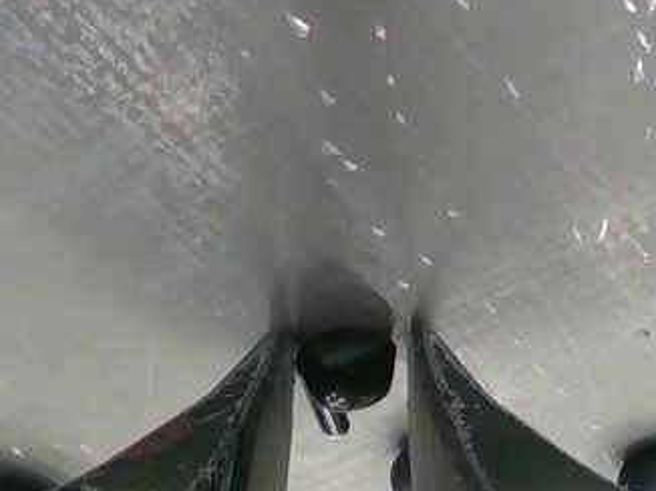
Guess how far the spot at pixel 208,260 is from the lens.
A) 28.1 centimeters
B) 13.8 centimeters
B
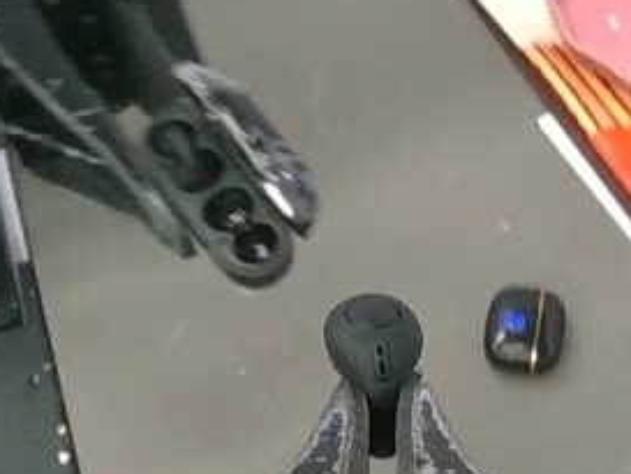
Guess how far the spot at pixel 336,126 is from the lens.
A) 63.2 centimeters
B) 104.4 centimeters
A
